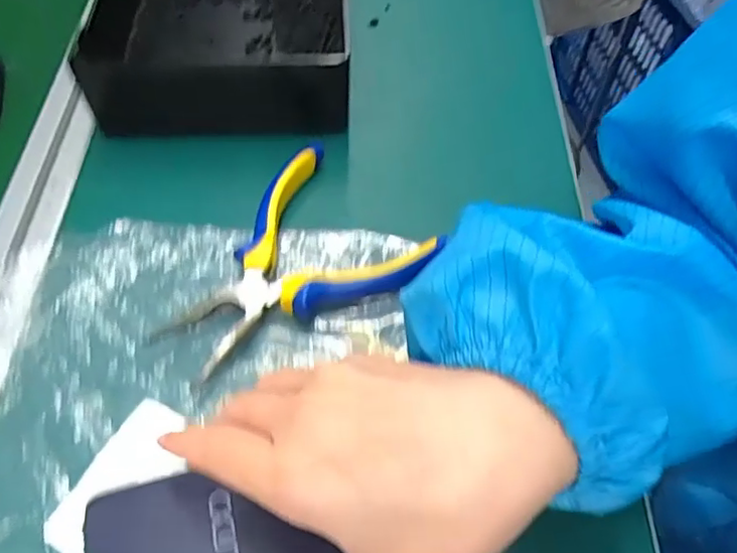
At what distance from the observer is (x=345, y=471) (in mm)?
191

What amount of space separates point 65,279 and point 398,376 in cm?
20.2

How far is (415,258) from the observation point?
31.0 centimetres

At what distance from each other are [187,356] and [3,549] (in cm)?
11.2

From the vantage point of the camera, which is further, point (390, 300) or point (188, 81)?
point (188, 81)

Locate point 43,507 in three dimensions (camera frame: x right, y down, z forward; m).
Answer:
(-0.143, 0.101, 0.254)

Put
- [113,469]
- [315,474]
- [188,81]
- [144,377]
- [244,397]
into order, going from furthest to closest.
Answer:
[188,81]
[144,377]
[113,469]
[244,397]
[315,474]

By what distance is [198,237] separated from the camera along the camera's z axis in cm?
33.6

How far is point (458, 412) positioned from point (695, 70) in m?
0.17

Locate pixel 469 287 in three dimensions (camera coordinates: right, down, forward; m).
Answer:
(0.034, 0.004, 0.215)

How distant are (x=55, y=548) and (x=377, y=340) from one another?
16.9cm

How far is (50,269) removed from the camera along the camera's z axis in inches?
12.40

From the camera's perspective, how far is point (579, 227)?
258mm

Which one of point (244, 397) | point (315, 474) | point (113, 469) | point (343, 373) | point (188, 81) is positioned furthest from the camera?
point (188, 81)

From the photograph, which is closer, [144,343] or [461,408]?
[461,408]

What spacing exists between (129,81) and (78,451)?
21.1cm

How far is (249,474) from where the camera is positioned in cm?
20.2

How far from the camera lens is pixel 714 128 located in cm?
24.3

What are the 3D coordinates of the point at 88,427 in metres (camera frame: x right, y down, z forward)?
(-0.131, 0.071, 0.273)

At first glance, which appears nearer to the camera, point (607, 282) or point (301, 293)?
point (607, 282)

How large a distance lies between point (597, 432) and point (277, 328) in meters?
0.16

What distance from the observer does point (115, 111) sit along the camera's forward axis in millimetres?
360

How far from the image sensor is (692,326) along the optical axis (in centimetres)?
24.3
